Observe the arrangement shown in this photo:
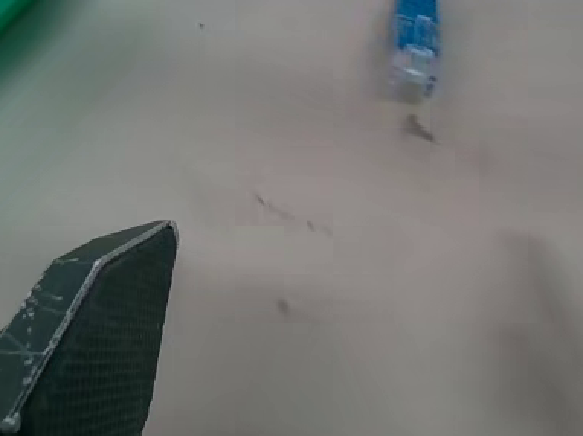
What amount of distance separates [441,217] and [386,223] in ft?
0.036

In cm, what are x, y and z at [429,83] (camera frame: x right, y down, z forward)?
(3.1, -3.0, 13.3)

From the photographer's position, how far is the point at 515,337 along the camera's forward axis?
9.9cm

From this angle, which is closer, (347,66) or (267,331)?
(267,331)

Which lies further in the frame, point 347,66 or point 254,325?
point 347,66

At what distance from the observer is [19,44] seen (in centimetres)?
15.8

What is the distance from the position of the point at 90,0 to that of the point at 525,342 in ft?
0.454

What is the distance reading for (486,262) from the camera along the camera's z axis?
0.110 meters

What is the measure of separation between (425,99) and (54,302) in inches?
3.63

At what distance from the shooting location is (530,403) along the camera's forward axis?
0.299ft

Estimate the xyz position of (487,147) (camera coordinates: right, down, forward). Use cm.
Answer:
(4.1, -1.5, 12.4)

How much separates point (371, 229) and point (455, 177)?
0.021 m

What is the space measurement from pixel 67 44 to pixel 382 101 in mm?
82

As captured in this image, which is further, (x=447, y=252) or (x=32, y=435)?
(x=447, y=252)

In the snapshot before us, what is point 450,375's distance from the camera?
9.8 cm

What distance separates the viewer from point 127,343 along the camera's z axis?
0.261 ft

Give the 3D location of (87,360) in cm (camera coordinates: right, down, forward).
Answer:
(-2.3, 1.6, 6.9)

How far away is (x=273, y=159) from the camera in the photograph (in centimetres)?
13.0

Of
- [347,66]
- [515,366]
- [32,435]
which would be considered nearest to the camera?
[32,435]

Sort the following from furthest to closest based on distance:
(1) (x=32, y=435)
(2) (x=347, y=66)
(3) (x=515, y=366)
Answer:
(2) (x=347, y=66) > (3) (x=515, y=366) > (1) (x=32, y=435)

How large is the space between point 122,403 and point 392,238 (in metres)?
0.060

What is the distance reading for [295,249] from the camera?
118 mm

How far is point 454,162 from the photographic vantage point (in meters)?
0.124
